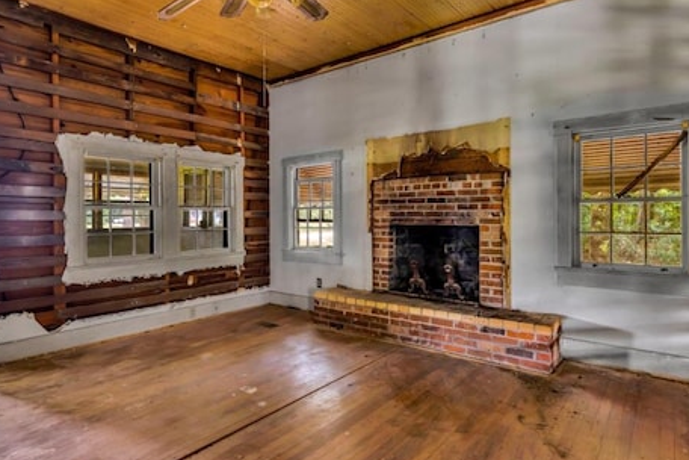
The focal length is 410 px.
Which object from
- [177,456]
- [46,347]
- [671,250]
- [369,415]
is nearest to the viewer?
[177,456]

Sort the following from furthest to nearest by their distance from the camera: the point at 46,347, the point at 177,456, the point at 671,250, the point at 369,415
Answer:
1. the point at 46,347
2. the point at 671,250
3. the point at 369,415
4. the point at 177,456

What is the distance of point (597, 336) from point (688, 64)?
2.28 m

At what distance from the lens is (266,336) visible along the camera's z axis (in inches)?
179

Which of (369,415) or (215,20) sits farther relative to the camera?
(215,20)

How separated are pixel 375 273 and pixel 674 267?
114 inches

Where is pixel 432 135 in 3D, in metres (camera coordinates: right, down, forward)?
(0.98, -1.05, 4.55)

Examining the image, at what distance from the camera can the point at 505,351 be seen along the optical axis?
3.59 meters

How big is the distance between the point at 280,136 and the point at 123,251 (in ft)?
8.42

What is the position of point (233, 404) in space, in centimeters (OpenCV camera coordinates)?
(-77, 122, 294)

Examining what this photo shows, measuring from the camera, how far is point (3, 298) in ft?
12.9

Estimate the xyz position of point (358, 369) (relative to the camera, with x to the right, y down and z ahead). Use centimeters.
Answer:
(13, 119, 355)

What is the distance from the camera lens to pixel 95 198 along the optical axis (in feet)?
15.5

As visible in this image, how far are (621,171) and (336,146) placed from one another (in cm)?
322

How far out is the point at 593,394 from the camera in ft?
9.88

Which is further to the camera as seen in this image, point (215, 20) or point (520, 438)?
point (215, 20)

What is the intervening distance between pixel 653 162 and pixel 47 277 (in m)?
5.63

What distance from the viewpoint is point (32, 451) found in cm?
240

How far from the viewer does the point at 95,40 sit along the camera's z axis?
4424mm

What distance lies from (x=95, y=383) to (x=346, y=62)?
4360 mm

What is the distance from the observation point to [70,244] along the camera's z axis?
14.2 ft

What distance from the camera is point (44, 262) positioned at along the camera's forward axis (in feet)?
13.7
